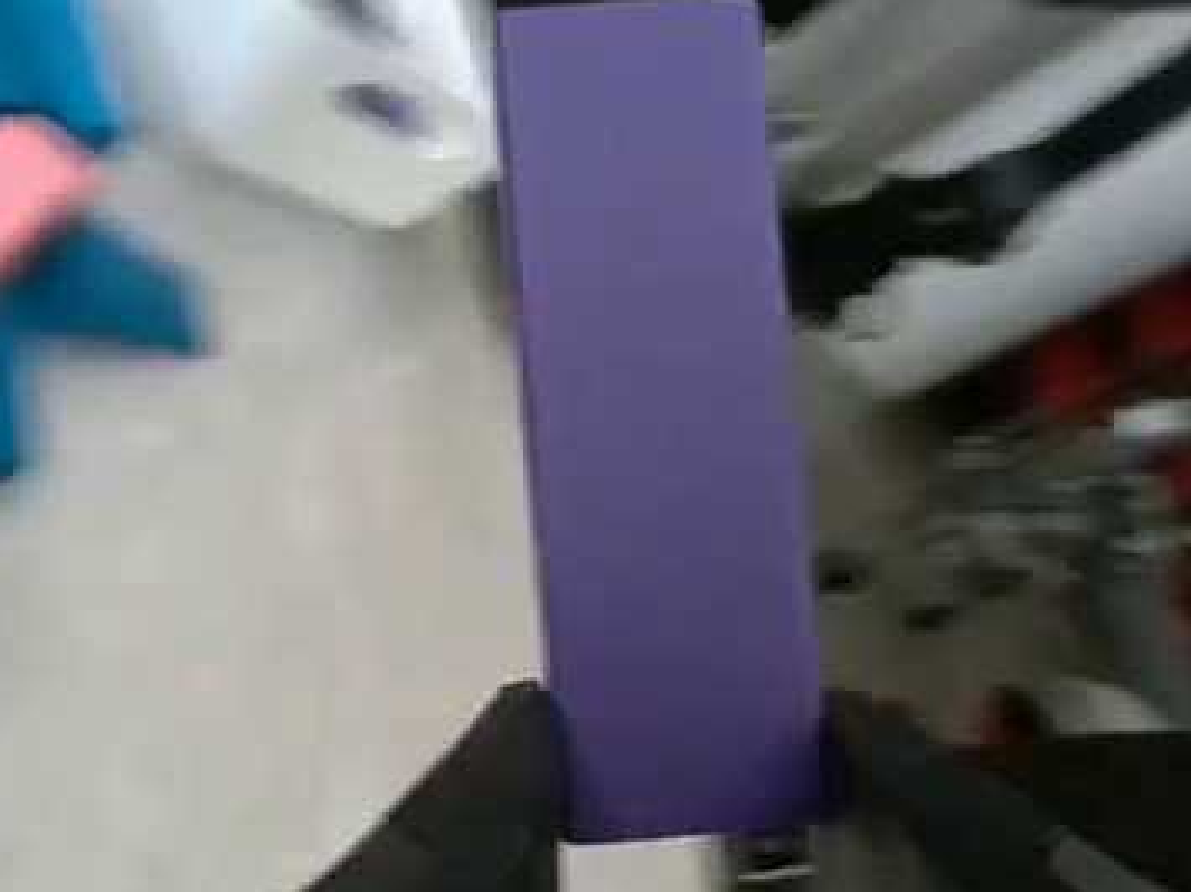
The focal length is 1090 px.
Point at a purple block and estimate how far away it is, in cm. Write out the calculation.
Pixel: (642, 236)
Endpoints: (623, 3), (698, 828)
Span in the image = √((698 - 623)² + (828 - 3)²) = 828 px
True span ≈ 7.9 cm
Depth = focal length · true span / span in the image = 1090 · 7.9 / 828 = 10.4 cm
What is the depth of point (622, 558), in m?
0.103
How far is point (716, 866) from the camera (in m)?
0.466
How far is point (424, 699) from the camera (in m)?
0.373
